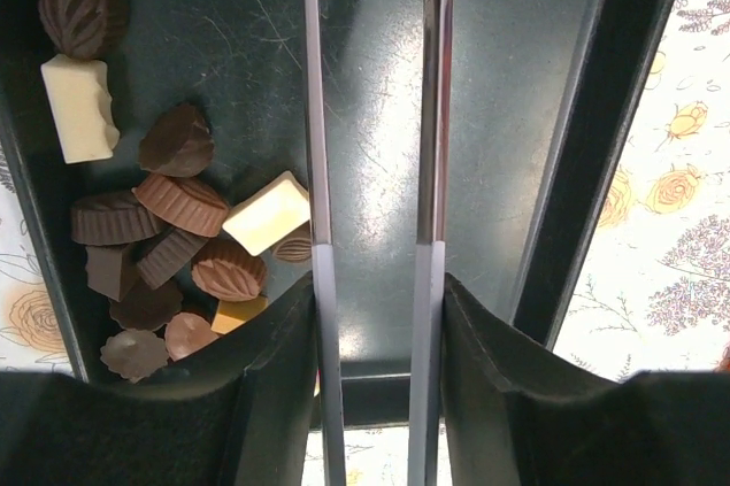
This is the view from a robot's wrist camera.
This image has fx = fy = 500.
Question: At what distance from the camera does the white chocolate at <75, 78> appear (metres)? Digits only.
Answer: 0.169

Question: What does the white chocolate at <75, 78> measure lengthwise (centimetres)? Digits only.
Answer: 3.6

